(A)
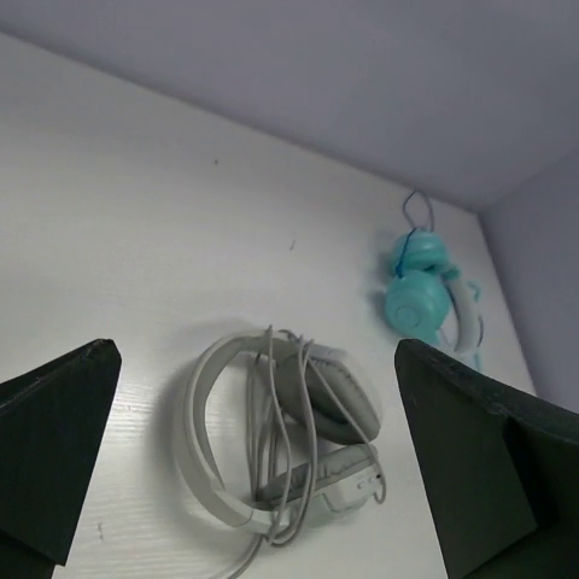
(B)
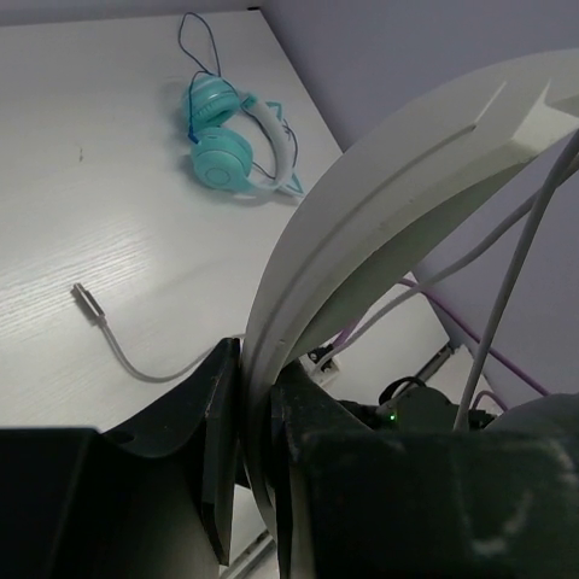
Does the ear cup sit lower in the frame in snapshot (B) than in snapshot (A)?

no

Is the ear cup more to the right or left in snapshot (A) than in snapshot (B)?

right

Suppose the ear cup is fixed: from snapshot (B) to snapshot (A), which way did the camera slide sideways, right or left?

left

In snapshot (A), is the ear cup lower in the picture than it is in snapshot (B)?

yes

